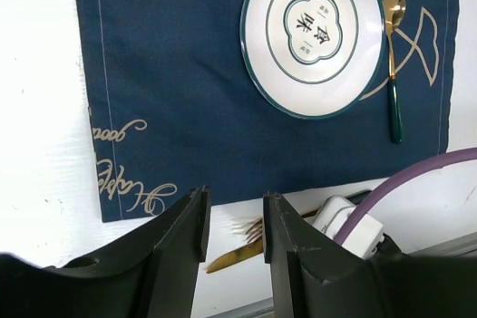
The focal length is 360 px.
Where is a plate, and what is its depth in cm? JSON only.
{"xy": [312, 20], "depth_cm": 38.4}
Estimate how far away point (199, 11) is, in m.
0.337
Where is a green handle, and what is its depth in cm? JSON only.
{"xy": [396, 133], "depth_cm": 45.7}
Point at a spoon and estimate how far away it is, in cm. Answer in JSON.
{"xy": [394, 1], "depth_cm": 41.7}
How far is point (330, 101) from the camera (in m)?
0.410
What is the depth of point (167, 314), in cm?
9.0
